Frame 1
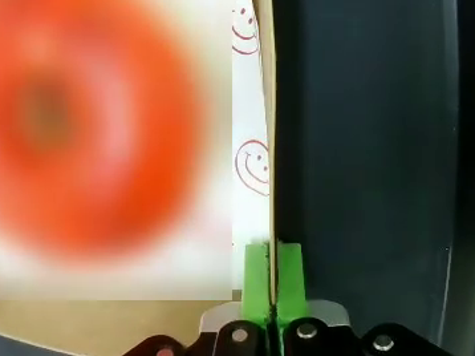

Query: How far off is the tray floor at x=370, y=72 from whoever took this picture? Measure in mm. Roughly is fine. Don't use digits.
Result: One hundred thirty-eight millimetres
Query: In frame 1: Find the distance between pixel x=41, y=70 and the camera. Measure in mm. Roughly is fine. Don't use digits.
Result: One hundred thirty-four millimetres
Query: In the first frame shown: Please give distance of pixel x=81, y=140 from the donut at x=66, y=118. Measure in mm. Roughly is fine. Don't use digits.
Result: Eight millimetres
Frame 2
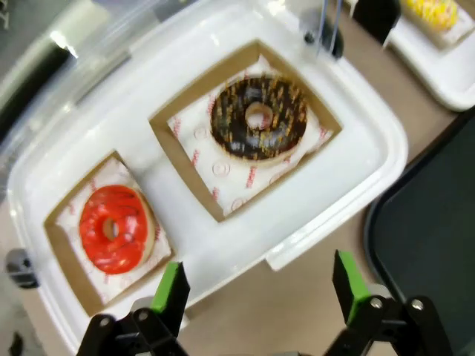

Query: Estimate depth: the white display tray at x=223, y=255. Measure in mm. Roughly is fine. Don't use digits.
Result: Two hundred fifty-seven millimetres
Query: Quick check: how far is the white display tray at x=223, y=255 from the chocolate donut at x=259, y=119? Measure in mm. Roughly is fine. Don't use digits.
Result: One hundred thirty-six millimetres
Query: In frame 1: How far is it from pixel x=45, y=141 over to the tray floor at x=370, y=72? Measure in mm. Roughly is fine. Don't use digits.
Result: One hundred one millimetres
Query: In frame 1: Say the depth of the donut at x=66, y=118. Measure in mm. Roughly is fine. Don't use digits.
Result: One hundred thirty-seven millimetres
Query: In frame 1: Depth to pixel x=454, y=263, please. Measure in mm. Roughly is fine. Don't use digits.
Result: One hundred forty-nine millimetres
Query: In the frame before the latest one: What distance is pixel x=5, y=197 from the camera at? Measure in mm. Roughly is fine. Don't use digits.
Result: One hundred forty-five millimetres
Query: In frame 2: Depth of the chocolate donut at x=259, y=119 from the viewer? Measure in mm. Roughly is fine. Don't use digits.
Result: Two hundred forty-eight millimetres
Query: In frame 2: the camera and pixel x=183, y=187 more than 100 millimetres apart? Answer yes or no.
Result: Yes
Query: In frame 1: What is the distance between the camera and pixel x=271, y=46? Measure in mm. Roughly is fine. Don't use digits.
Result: One hundred fifteen millimetres
